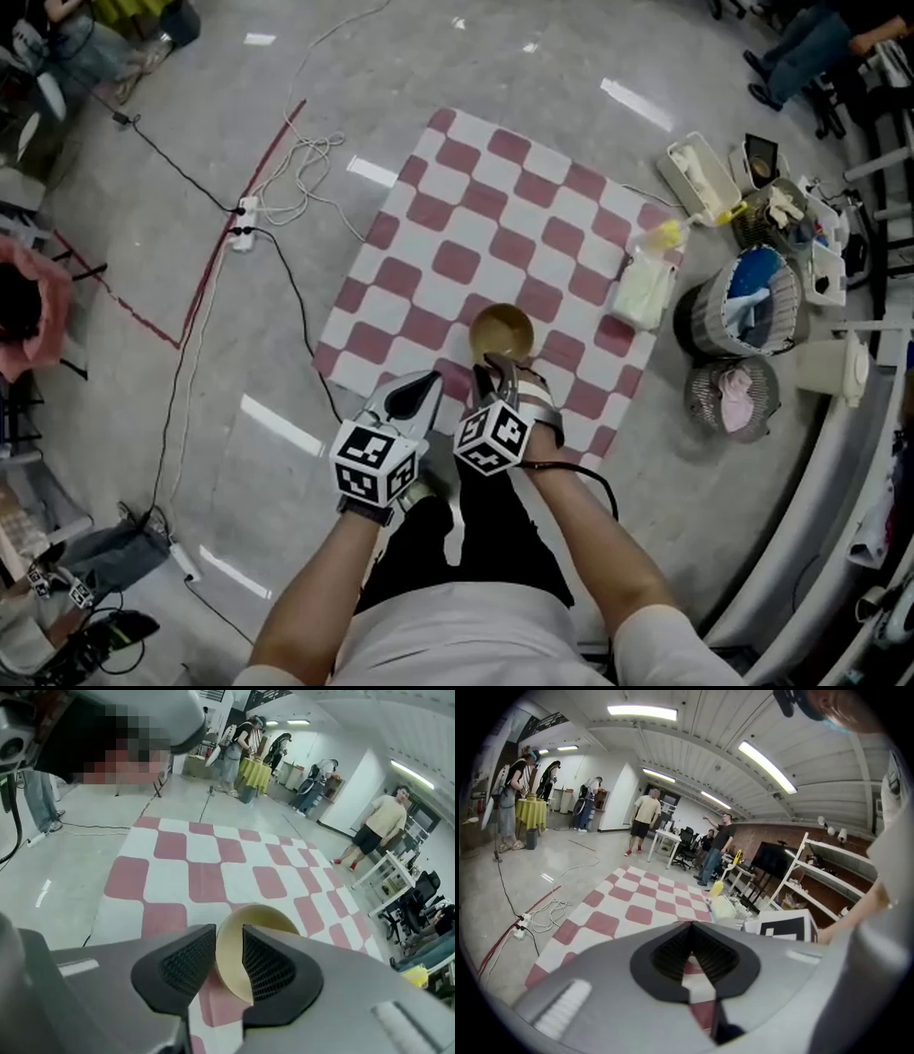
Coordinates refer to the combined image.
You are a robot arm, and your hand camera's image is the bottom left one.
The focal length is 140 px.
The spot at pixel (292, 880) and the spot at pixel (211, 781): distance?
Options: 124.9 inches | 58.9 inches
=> 124.9 inches
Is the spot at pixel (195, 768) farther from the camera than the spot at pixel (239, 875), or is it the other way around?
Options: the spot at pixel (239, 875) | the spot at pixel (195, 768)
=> the spot at pixel (195, 768)
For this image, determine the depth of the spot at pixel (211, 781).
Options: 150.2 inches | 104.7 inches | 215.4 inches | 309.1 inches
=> 104.7 inches
